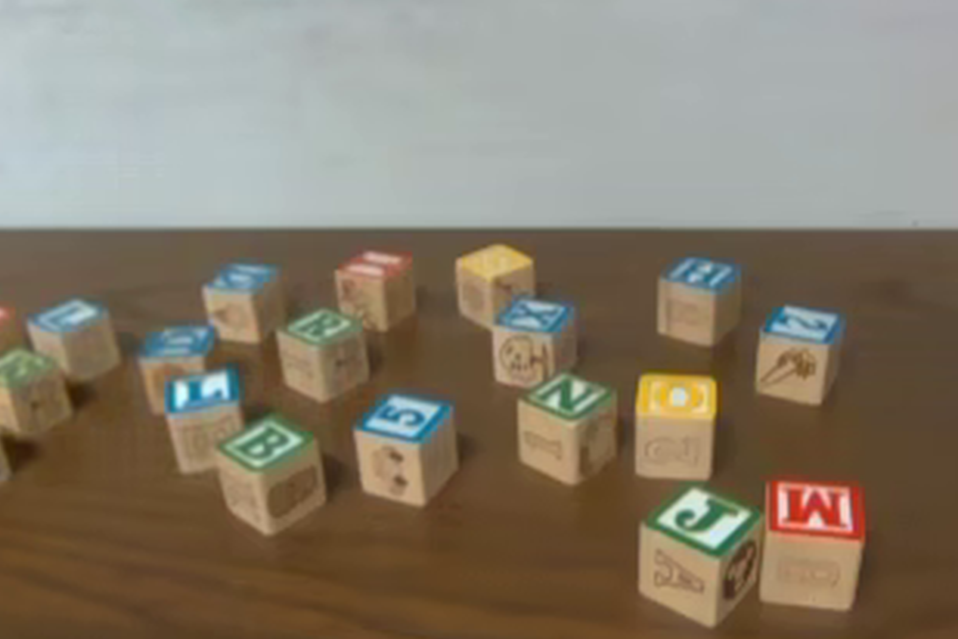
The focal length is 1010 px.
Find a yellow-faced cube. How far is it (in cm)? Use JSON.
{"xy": [680, 395], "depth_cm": 39.4}
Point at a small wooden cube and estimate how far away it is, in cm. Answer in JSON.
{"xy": [699, 535], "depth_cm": 32.4}
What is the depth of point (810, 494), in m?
0.333
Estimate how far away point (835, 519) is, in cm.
32.2
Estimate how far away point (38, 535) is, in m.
0.401
